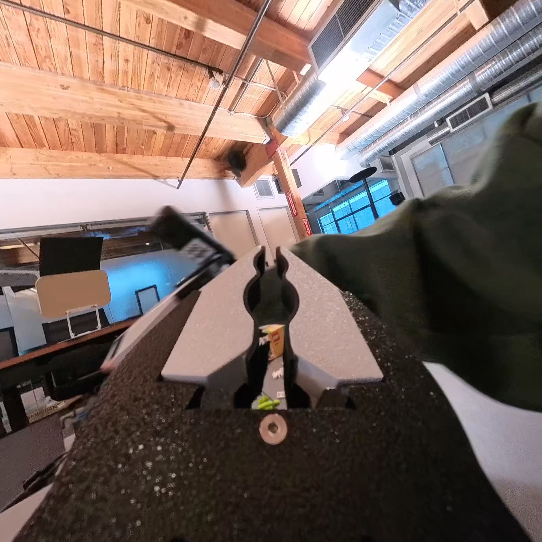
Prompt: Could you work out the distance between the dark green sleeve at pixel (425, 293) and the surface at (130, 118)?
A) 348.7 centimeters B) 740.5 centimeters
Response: A)

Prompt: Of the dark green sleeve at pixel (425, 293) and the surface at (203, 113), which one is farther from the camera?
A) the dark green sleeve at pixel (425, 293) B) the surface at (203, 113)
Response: B)

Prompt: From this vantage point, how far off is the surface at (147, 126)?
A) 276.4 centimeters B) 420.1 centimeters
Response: A)

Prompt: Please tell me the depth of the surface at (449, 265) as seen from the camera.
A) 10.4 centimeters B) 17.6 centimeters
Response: B)

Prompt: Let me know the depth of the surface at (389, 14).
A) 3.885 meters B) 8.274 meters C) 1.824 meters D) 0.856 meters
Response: C)

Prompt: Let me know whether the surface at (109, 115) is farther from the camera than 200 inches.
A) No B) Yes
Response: A)

